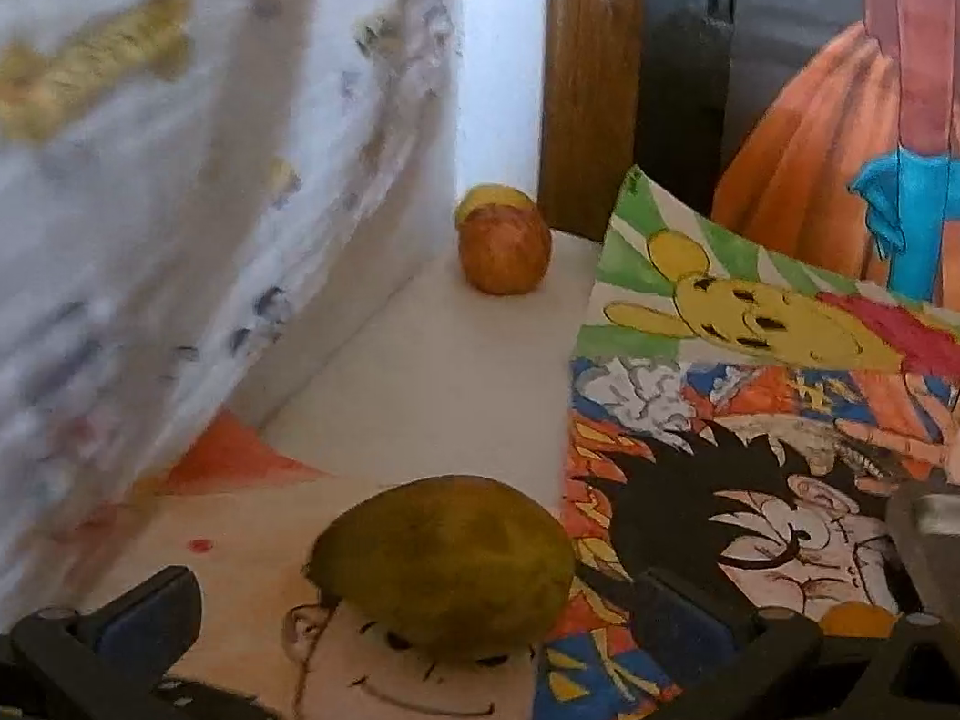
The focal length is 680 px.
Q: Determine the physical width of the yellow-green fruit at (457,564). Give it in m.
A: 0.063 metres.
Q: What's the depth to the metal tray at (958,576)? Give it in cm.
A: 20.3 centimetres.
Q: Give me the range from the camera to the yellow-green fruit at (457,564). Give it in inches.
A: 6.5 inches.
